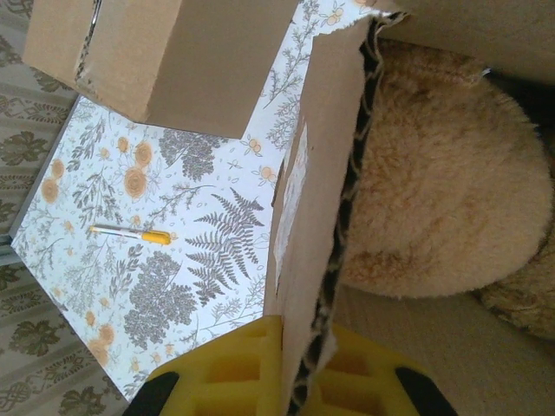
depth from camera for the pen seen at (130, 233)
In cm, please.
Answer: 46.2 cm
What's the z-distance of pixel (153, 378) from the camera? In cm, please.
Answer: 6.2 cm
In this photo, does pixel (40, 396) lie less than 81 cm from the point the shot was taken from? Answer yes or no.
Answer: yes
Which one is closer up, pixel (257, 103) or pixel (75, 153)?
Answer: pixel (257, 103)
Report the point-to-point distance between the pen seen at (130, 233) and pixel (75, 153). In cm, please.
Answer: 16.1 cm
